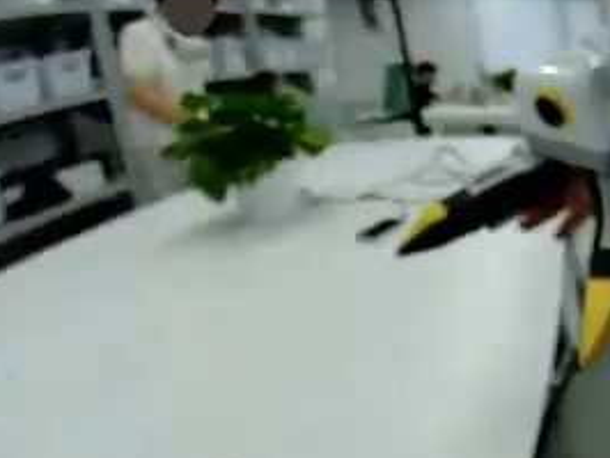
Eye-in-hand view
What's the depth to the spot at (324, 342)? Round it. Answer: 0.52 metres from the camera.
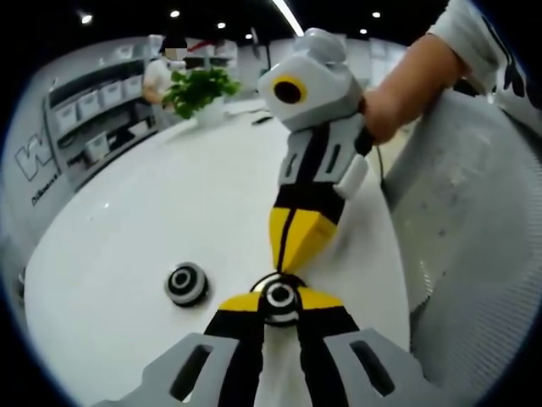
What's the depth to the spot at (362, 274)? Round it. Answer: 0.14 metres from the camera.
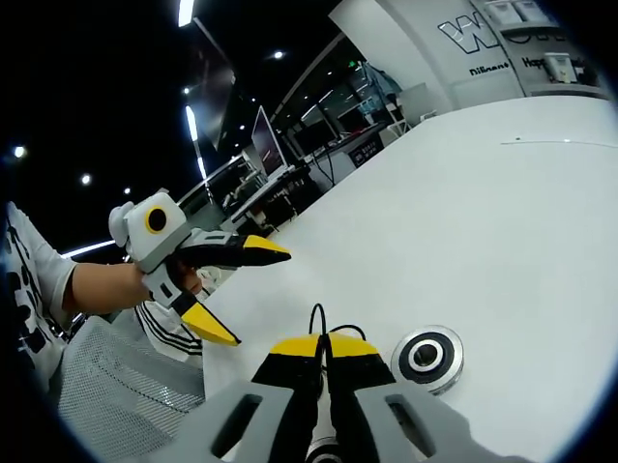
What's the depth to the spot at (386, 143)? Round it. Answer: 1.99 metres from the camera.
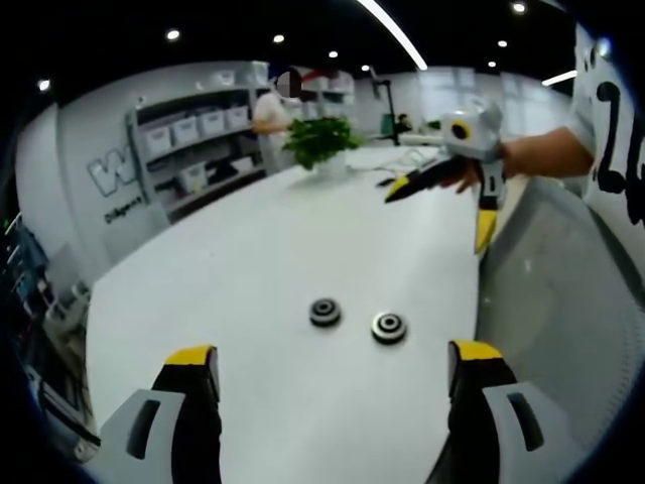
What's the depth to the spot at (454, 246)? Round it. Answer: 0.37 metres from the camera.
